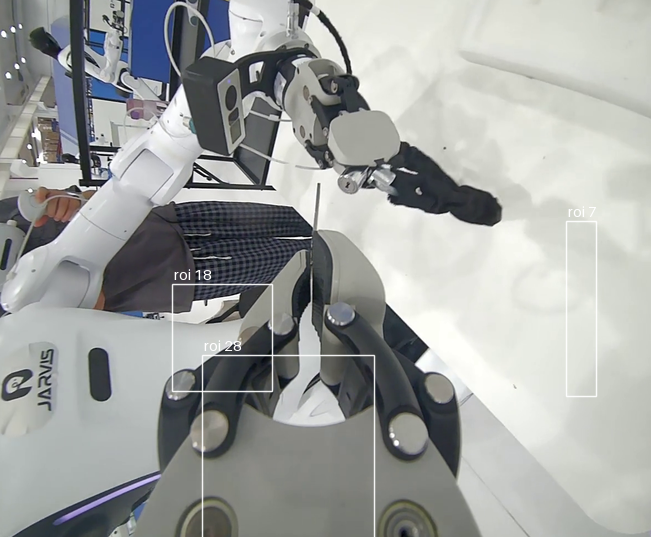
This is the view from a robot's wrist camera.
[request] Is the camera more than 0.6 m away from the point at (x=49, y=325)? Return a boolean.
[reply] false
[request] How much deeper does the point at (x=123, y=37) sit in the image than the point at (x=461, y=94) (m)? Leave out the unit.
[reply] 2.018
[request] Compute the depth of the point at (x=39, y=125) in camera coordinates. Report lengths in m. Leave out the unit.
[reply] 3.774
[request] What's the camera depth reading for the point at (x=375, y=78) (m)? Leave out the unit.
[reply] 0.475
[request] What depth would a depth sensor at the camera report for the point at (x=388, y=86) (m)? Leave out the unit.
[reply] 0.458
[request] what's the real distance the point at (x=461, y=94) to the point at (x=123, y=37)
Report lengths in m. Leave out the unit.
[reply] 3.768
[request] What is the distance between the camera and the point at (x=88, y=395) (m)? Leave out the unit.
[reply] 0.300
